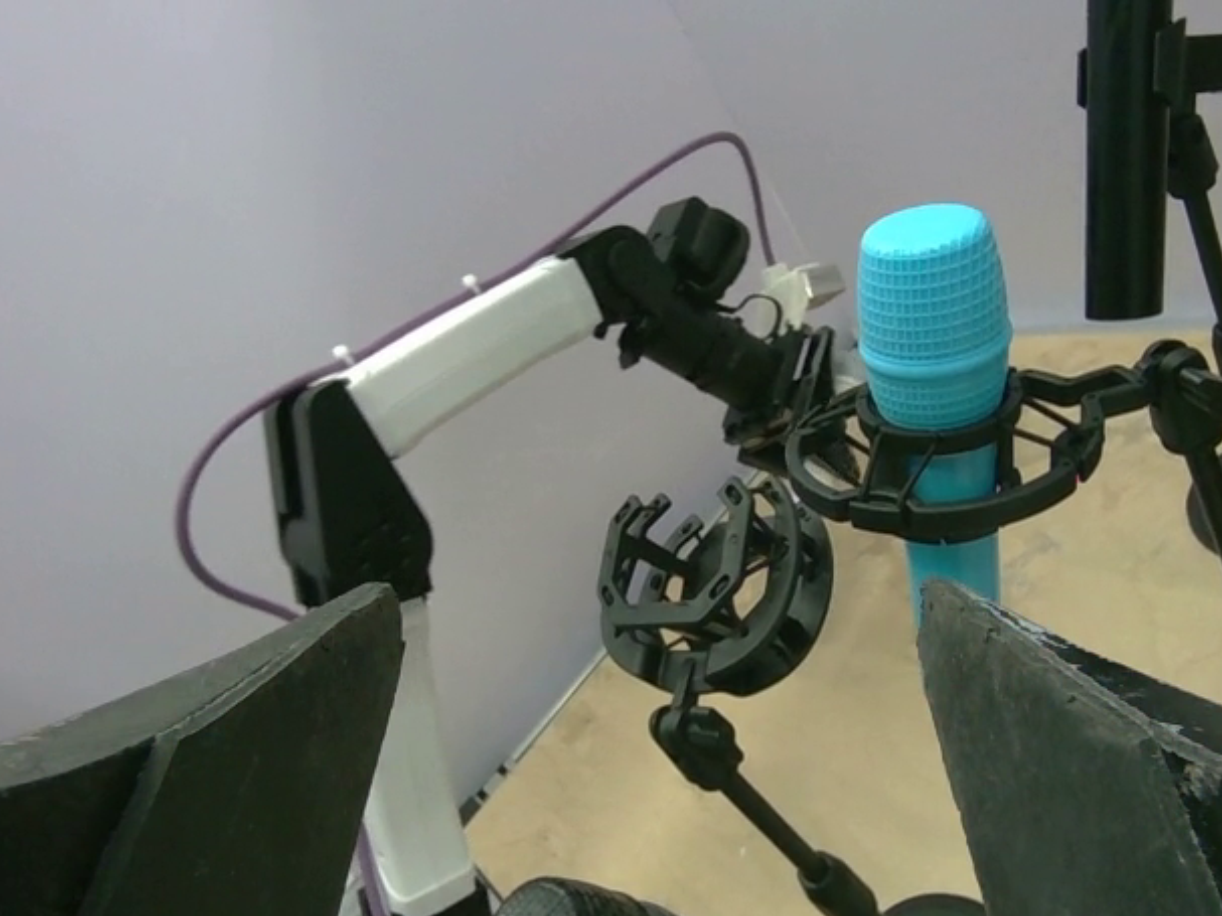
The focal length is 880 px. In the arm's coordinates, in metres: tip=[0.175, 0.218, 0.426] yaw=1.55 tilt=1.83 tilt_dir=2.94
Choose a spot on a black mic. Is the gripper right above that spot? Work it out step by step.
Black mic: at (1126, 109)
Going straight down, the gripper lands: below the image
Offset right in the image ≈ 0.215 m
Offset up in the image ≈ 0.320 m
Image right, in the arm's axes = (cos(yaw), sin(yaw)) = (cos(1.55), sin(1.55)) = (0.021, 1.000)
Image up, in the arm's axes = (-sin(yaw), cos(yaw)) = (-1.000, 0.021)
Move = offset right * image right + offset up * image up = 0.215 * (0.021, 1.000) + 0.320 * (-1.000, 0.021) = (-0.315, 0.222) m
Goal = tip + move = (0.175, 0.218) + (-0.315, 0.222) = (-0.140, 0.440) m
Distance to move = sqrt((-0.315)^2 + 0.222^2) = 0.385 m
Lined up (within 0.02 m)? 0.385 >= 0.02, so no
